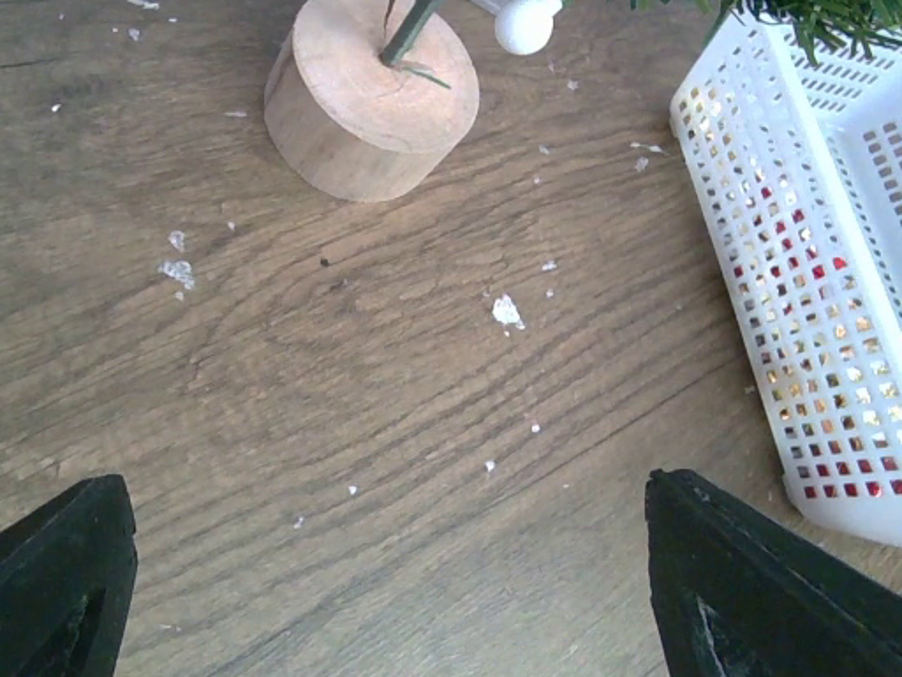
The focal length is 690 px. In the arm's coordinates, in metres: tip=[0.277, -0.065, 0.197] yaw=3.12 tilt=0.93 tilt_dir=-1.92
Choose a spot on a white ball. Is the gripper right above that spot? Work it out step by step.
White ball: at (524, 23)
Spot straight below the gripper: (190, 555)
Gap right in the image ≈ 0.049 m
Gap up in the image ≈ 0.125 m
Image right, in the arm's axes = (cos(yaw), sin(yaw)) = (cos(3.12), sin(3.12)) = (-1.000, 0.022)
Image up, in the arm's axes = (-sin(yaw), cos(yaw)) = (-0.022, -1.000)
Move = gap right × image right + gap up × image up = 0.049 × (-1.000, 0.022) + 0.125 × (-0.022, -1.000) = (-0.052, -0.124) m
Goal = tip + move = (0.277, -0.065) + (-0.052, -0.124) = (0.225, -0.189) m
Length of the move = √((-0.052)² + (-0.124)²) = 0.134 m
Lined up (within 0.02 m)? 0.134 ≥ 0.02, so no
